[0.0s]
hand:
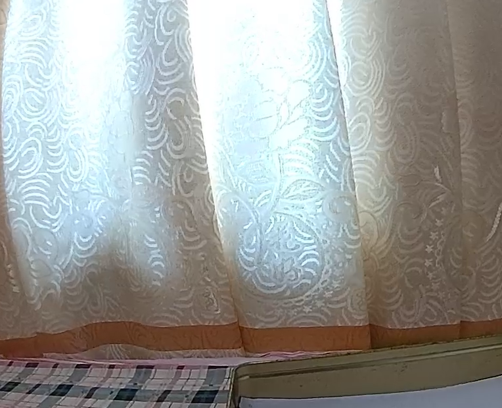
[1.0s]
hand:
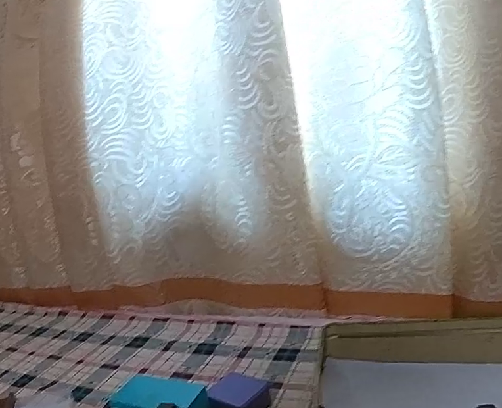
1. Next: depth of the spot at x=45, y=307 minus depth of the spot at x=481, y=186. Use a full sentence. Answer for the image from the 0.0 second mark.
The depth offset of the spot at x=45, y=307 relative to the spot at x=481, y=186 is 0.080 m.
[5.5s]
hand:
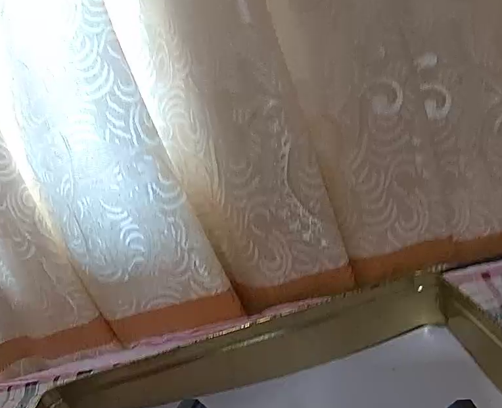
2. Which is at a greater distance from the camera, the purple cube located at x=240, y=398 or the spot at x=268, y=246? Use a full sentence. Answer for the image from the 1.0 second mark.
Given the purple cube located at x=240, y=398 and the spot at x=268, y=246, the farther one from the lens is the spot at x=268, y=246.
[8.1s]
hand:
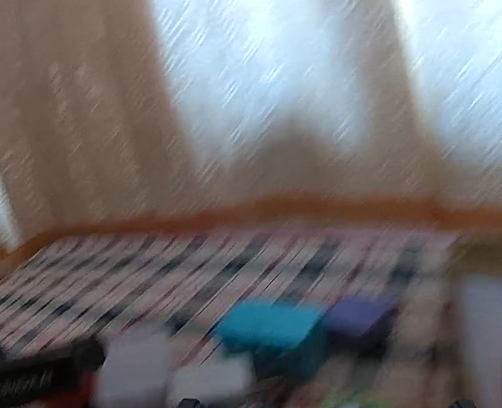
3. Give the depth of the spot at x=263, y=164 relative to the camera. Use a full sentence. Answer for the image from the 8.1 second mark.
The spot at x=263, y=164 is at a depth of 0.483 m.
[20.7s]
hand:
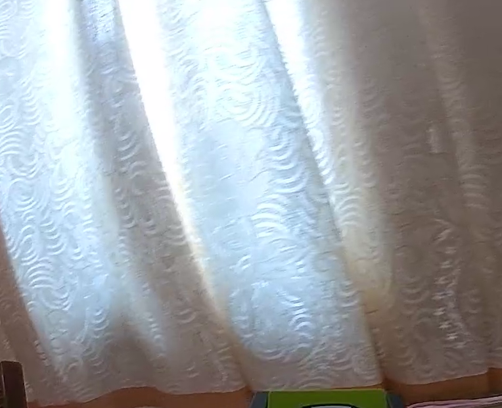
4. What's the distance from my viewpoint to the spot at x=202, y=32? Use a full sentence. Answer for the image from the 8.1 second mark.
The z-distance from the camera to the spot at x=202, y=32 is 0.422 m.
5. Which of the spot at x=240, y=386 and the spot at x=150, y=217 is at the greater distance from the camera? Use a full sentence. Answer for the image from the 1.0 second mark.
Between the spot at x=240, y=386 and the spot at x=150, y=217, the more distant from the lens is the spot at x=150, y=217.
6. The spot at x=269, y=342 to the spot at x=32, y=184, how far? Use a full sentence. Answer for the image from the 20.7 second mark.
Between the spot at x=269, y=342 and the spot at x=32, y=184, the distance is 0.350 m.
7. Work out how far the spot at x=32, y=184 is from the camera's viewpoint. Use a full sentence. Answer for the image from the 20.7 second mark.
The spot at x=32, y=184 is at a depth of 0.460 m.
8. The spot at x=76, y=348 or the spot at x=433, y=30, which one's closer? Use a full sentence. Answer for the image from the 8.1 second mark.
Out of the spot at x=433, y=30 and the spot at x=76, y=348, closest to the camera is the spot at x=76, y=348.
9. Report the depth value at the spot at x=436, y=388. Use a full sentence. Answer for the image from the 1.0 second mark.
Measured from the camera, the spot at x=436, y=388 is 0.255 m away.
